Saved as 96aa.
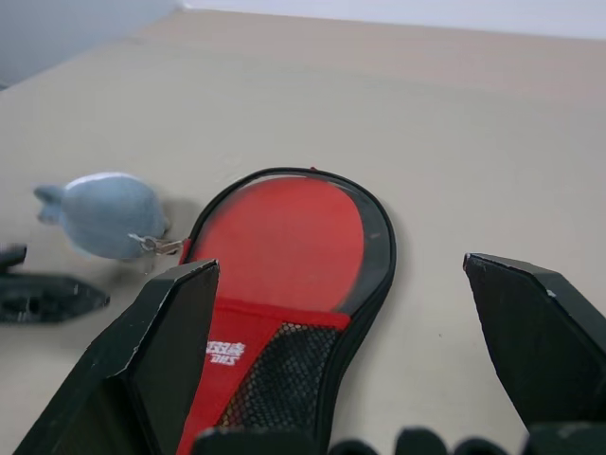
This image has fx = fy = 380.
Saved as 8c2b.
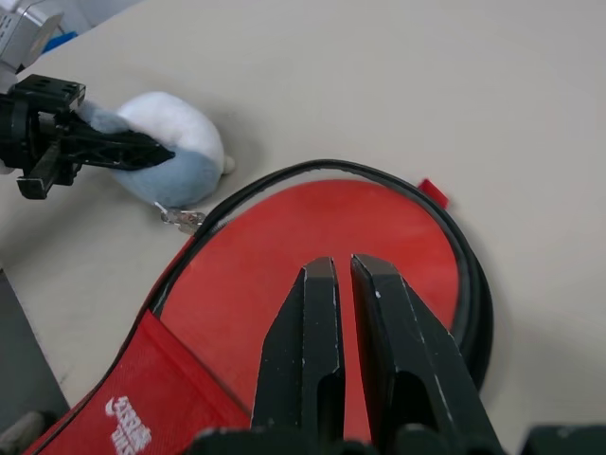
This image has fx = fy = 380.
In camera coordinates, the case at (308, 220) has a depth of 228 millimeters.
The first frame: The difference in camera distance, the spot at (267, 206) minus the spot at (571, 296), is 262 millimeters.
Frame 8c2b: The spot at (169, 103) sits 260 millimeters from the camera.
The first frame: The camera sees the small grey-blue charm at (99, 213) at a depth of 285 millimeters.
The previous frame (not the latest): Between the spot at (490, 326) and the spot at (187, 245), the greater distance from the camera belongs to the spot at (187, 245).
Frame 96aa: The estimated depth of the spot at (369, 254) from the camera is 285 millimeters.
